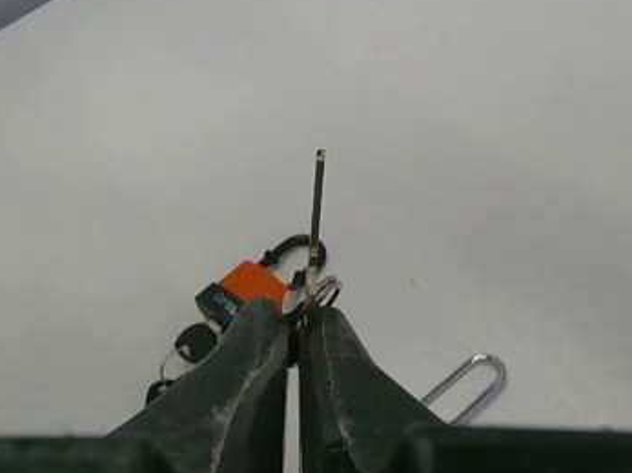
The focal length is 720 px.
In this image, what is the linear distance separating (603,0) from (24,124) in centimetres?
47.5

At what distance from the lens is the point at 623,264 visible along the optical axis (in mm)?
406

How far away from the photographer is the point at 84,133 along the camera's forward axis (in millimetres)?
571

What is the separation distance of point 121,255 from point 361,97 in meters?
0.21

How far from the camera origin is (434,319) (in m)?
0.41

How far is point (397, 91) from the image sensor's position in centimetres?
52.9

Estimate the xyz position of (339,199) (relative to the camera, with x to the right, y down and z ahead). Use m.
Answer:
(0.016, -0.025, 0.477)

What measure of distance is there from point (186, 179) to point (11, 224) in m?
0.14

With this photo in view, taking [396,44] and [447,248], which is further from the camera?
[396,44]

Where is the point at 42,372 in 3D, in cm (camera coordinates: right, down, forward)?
(-16.9, 8.4, 43.9)

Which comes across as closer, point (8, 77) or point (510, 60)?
point (510, 60)

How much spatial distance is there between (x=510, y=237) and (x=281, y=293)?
0.466ft

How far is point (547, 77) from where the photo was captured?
0.51m

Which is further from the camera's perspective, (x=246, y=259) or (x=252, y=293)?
(x=246, y=259)

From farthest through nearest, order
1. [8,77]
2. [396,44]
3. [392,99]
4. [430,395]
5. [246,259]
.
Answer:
[8,77] > [396,44] > [392,99] > [246,259] > [430,395]

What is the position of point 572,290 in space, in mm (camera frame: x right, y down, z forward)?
(144, 30, 403)

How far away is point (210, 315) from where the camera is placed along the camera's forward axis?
1.395ft

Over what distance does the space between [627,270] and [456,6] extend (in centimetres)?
27.6

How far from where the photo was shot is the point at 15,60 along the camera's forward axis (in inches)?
25.75

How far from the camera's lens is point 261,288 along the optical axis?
424 mm

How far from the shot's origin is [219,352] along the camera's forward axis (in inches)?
4.36

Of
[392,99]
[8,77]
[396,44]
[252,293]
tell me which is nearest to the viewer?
[252,293]

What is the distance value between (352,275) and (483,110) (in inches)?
6.31
